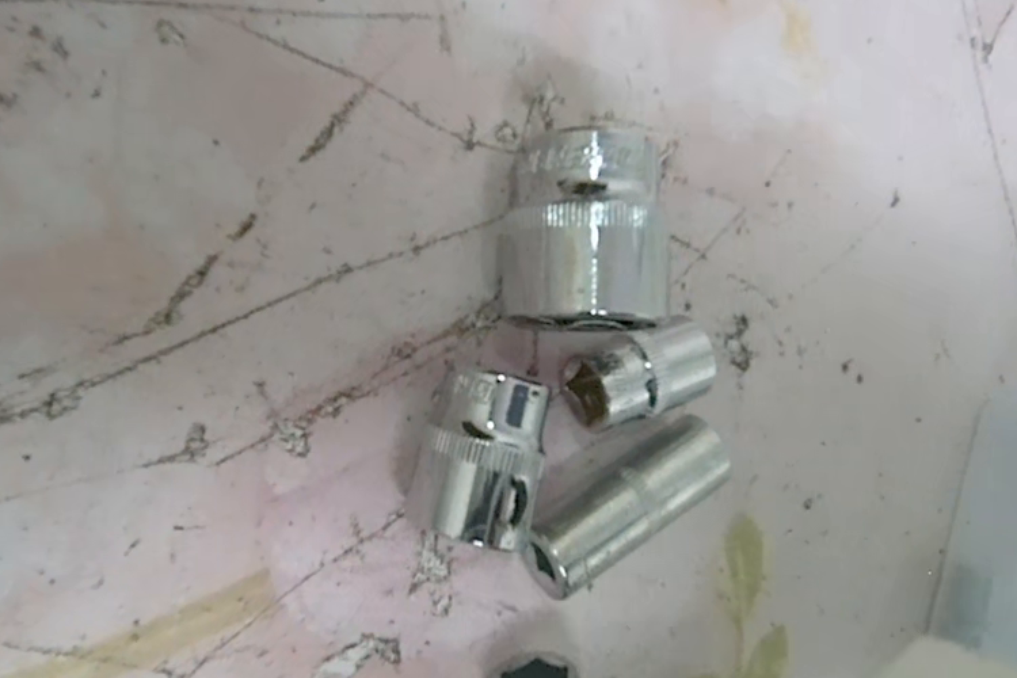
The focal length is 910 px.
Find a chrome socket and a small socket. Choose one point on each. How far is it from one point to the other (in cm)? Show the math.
Chrome socket: pixel (639, 482), depth ≈ 19.1 cm
Small socket: pixel (648, 369), depth ≈ 18.6 cm
Gap in the image plane ≈ 2.2 cm
Depth gap = 19.1 − 18.6 = 0.5 cm
Straight-line distance = √(gap in the image plane² + depth gap²) = √(2.2² + 0.5²) = 2.3 cm
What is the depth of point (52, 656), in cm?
15.2
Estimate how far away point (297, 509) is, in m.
0.170
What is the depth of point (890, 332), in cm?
24.4
